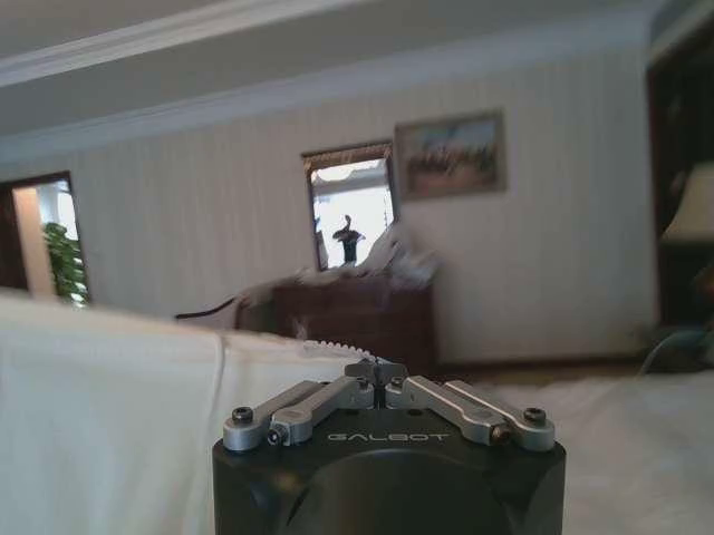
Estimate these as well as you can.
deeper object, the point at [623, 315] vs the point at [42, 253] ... The point at [42, 253].
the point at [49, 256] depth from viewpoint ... 4.59 m.
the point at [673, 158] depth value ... 2.87 m.
